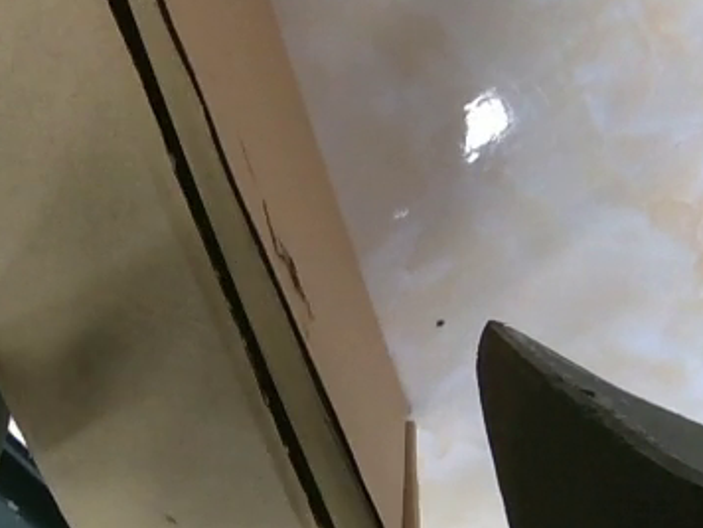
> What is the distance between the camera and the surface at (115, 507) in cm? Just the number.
12
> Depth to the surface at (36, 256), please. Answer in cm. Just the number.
11
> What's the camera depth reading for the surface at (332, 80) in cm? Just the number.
20
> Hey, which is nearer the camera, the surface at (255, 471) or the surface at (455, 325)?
surface at (255, 471)
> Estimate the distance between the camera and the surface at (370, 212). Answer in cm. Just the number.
21
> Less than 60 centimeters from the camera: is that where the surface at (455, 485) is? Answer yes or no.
yes
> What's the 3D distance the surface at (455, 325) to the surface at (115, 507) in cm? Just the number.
13
